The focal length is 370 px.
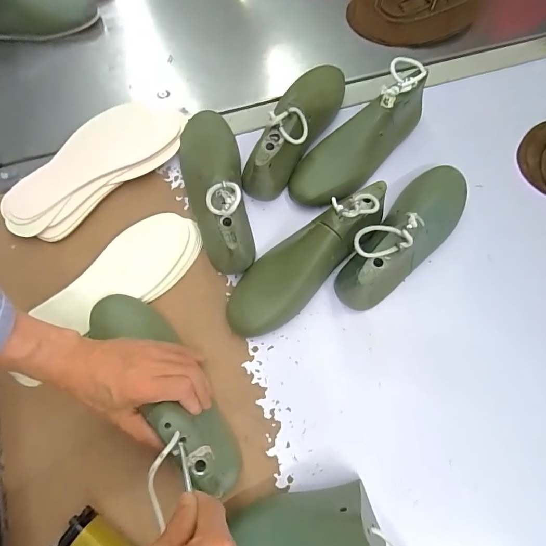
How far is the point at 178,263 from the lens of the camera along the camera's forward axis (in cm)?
48.6

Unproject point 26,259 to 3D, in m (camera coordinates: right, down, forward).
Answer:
(-0.324, -0.018, 0.492)

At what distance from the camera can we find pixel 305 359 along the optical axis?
45.5cm

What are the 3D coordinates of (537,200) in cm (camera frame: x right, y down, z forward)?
(37.0, -10.1, 52.4)

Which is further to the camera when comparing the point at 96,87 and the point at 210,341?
the point at 96,87

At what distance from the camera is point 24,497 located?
0.395m

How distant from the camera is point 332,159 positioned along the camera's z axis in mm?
493

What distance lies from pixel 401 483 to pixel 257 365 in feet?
0.672

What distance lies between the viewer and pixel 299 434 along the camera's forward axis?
0.428 metres

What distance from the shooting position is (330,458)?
0.418 m

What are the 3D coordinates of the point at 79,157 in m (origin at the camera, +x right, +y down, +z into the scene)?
(-0.284, -0.170, 0.550)

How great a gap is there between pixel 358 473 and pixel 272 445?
0.098 meters

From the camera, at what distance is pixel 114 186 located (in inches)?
20.19

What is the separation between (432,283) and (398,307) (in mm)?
62

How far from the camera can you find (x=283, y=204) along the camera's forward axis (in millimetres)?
520

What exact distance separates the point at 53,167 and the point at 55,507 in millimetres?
429

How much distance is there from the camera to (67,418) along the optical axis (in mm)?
414

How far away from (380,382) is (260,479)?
0.576 ft

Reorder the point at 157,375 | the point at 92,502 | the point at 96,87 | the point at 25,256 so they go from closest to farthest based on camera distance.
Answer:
1. the point at 157,375
2. the point at 92,502
3. the point at 25,256
4. the point at 96,87

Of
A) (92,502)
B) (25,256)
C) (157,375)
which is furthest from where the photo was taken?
(25,256)

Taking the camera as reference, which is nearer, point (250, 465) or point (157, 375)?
point (157, 375)

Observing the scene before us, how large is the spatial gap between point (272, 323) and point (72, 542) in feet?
0.929
